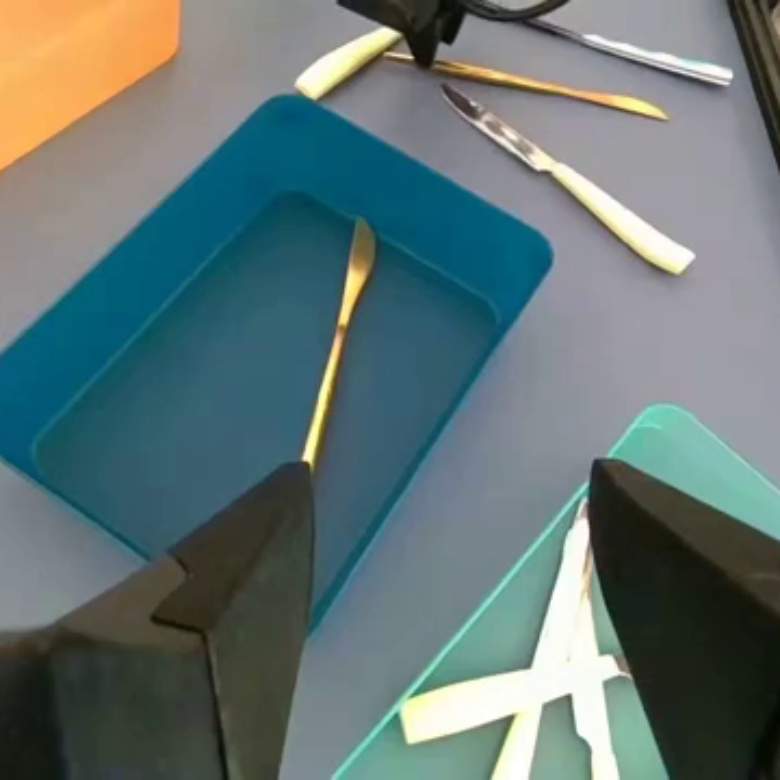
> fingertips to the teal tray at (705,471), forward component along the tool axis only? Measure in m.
0.233
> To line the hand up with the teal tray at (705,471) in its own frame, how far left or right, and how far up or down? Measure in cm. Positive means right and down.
(15.8, 11.5)
